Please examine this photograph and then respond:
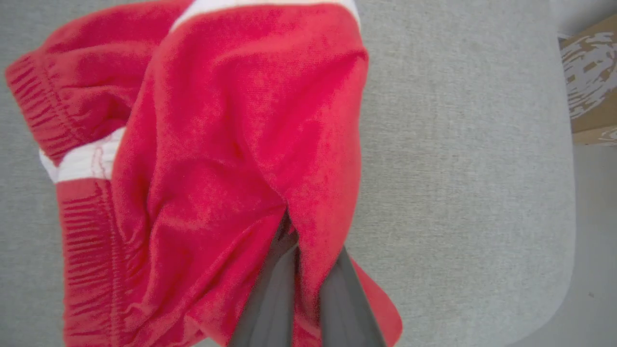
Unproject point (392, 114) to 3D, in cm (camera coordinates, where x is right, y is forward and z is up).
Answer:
(6.2, 17.1, 4.1)

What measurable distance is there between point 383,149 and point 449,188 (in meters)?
0.06

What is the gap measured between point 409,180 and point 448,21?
13.7 cm

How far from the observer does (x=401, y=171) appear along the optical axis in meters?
0.17

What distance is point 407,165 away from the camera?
0.559ft

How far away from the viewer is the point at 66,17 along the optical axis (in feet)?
0.43

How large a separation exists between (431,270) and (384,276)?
1.43 inches

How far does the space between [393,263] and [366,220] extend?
36 millimetres

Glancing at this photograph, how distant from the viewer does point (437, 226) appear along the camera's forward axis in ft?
0.56

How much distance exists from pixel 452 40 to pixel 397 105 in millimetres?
77

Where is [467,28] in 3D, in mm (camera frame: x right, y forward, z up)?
(132, 189, 118)

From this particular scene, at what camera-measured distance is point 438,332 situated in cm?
16.4

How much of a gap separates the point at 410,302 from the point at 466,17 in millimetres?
230

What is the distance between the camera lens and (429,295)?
166 millimetres

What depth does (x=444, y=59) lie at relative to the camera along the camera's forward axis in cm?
18.2

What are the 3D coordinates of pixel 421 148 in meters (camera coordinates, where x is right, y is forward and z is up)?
(0.083, 0.173, 0.017)

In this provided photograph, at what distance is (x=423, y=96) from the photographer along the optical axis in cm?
17.7

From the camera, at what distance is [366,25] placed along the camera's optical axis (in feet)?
0.56
